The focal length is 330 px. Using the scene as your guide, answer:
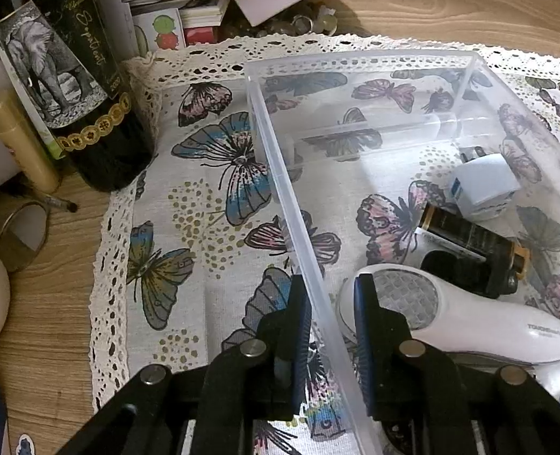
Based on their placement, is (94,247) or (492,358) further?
(94,247)

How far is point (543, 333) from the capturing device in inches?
4.93

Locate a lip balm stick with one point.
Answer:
(23, 145)

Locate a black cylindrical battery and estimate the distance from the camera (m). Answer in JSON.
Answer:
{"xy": [474, 239], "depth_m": 0.171}

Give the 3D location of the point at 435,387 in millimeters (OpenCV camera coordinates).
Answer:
(32, 36, 60)

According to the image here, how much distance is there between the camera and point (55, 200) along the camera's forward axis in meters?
0.237

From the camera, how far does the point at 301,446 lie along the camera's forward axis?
134mm

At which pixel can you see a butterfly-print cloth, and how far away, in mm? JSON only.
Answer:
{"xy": [206, 199], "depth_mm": 215}

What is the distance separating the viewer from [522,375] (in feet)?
0.184

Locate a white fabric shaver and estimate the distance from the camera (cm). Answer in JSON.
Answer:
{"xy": [474, 317], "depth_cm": 12.8}

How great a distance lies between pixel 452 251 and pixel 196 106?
0.720ft

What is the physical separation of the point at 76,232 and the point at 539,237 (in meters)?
0.343

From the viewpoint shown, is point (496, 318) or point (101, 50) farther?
point (101, 50)

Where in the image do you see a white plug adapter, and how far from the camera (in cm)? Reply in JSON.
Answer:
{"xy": [485, 180], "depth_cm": 16.9}

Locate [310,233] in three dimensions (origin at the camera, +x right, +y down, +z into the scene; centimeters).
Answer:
(1.8, 0.3, 19.5)

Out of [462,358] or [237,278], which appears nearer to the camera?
[462,358]

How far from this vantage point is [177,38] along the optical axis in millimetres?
219

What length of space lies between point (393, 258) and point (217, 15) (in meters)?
0.218

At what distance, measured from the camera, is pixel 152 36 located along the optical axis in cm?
21.3

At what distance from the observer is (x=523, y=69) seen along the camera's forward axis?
28.6cm

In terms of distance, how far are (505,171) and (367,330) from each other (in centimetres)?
15.2

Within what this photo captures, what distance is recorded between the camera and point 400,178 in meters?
0.214

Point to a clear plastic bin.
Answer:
(281,178)
